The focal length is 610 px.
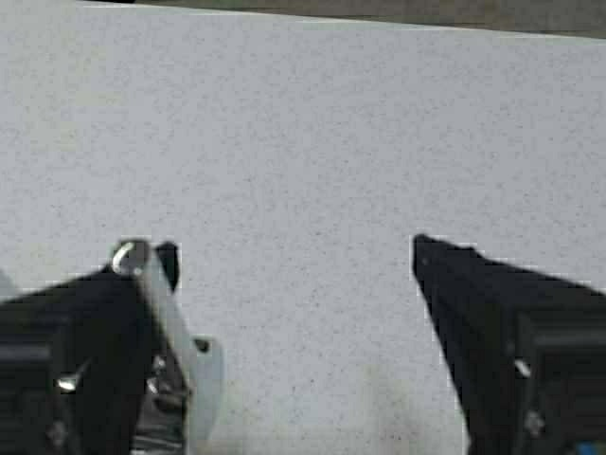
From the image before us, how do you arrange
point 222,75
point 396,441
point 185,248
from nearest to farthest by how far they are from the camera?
point 396,441
point 185,248
point 222,75

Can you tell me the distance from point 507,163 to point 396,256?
12.0cm

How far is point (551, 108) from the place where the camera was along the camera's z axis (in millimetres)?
496

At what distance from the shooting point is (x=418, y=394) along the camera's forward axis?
36.9 cm

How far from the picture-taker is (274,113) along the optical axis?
20.16 inches

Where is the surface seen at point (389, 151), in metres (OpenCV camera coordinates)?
(0.047, -0.049, 0.481)

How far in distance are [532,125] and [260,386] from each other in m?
0.293

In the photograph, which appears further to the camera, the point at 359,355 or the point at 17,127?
the point at 17,127

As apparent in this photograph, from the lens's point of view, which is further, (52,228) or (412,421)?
(52,228)

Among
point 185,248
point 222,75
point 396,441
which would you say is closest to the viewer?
point 396,441

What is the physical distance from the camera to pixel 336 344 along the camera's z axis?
0.391 metres

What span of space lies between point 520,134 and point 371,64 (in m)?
0.145

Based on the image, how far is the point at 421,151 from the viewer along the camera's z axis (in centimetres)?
47.9

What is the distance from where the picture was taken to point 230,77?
541 millimetres

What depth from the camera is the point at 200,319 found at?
1.338 ft

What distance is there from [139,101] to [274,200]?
0.549ft

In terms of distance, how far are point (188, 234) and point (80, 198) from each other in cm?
9.9

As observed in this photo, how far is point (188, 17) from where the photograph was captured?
602mm

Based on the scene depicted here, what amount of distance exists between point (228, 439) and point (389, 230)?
0.177m

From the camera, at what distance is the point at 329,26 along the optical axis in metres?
0.578

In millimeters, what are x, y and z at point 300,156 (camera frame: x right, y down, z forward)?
(-23, -44, 483)

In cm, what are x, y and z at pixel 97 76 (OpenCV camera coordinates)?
(-21.2, -12.5, 55.3)

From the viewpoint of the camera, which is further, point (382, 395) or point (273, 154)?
point (273, 154)
